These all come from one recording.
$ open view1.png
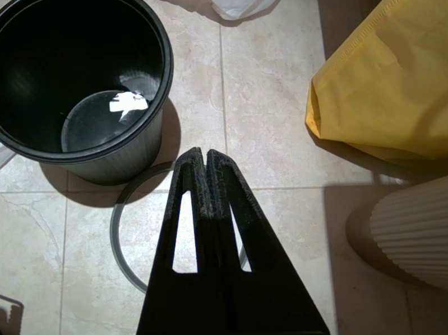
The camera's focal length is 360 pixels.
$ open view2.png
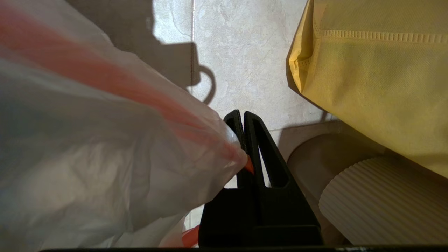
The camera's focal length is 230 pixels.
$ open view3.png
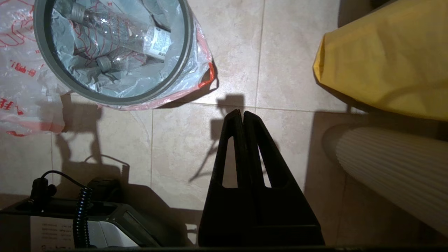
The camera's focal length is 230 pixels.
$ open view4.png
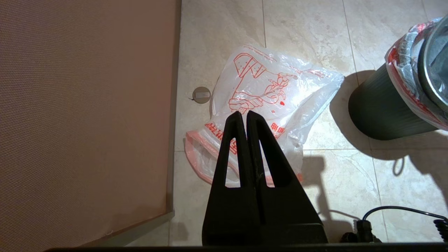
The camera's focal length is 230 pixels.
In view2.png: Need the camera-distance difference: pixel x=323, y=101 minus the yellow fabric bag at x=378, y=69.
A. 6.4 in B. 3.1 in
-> B. 3.1 in
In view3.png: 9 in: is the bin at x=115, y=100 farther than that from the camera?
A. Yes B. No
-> A. Yes
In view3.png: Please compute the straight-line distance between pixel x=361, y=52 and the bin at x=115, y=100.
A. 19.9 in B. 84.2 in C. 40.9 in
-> A. 19.9 in
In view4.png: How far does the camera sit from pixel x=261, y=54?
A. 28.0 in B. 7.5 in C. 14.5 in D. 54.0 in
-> A. 28.0 in
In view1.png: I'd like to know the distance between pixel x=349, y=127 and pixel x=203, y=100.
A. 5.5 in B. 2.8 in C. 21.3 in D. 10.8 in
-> D. 10.8 in
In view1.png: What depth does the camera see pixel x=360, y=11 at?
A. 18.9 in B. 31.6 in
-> B. 31.6 in
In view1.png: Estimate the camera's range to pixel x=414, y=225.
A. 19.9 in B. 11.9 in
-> A. 19.9 in
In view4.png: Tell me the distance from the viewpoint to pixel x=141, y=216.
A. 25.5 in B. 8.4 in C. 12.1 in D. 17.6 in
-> D. 17.6 in
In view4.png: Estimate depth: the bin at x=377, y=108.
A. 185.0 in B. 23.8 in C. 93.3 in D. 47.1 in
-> B. 23.8 in
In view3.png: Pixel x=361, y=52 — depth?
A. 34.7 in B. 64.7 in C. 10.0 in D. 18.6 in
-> D. 18.6 in
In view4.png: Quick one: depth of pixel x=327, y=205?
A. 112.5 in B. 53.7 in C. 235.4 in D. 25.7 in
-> D. 25.7 in
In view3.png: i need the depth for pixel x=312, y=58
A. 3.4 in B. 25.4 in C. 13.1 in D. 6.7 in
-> B. 25.4 in
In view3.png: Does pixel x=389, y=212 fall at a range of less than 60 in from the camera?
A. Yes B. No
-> A. Yes
